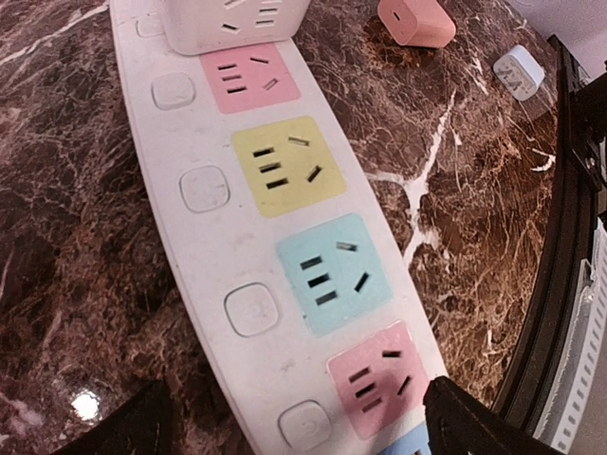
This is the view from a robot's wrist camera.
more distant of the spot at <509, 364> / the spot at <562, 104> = spot at <562, 104>
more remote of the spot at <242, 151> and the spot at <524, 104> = spot at <524, 104>
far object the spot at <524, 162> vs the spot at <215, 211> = spot at <524, 162>
